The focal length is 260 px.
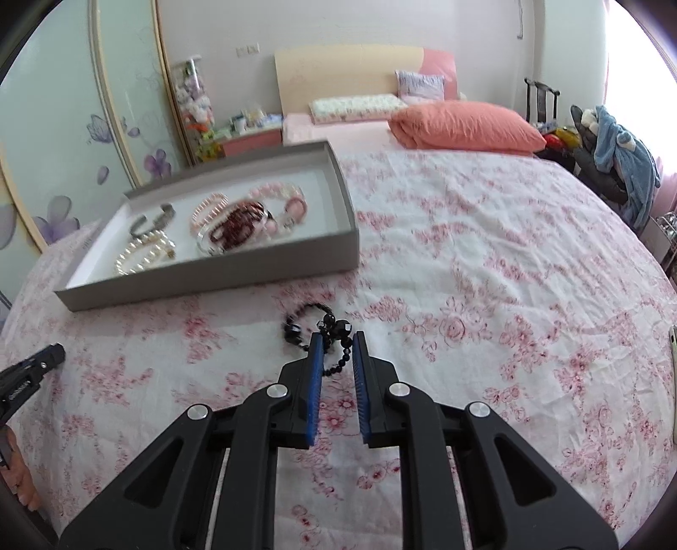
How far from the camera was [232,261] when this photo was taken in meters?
0.161

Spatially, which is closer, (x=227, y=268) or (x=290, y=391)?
(x=290, y=391)

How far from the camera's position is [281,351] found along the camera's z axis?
0.480 ft

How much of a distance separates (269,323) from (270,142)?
5.991ft

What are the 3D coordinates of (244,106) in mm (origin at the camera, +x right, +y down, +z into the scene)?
(-751, -1352, 1689)

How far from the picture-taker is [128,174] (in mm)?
1067

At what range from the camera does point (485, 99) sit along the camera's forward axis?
1.828m

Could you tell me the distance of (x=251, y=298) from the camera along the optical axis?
0.575 ft

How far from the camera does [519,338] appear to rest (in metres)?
0.133

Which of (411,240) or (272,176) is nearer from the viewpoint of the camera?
(411,240)

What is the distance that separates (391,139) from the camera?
4.006ft

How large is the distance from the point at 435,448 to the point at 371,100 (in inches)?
79.26

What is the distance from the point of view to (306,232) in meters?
0.219

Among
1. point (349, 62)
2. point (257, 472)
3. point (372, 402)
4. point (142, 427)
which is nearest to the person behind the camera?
point (257, 472)

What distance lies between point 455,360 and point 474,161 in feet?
1.037

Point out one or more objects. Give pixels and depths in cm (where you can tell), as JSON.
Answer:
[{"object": "black bead bracelet", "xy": [326, 339]}, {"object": "orange pillow", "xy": [466, 127], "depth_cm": 87.0}]

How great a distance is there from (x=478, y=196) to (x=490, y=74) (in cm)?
265.4

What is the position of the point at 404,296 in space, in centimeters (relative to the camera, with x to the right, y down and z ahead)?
(4.3, 1.4, 16.7)
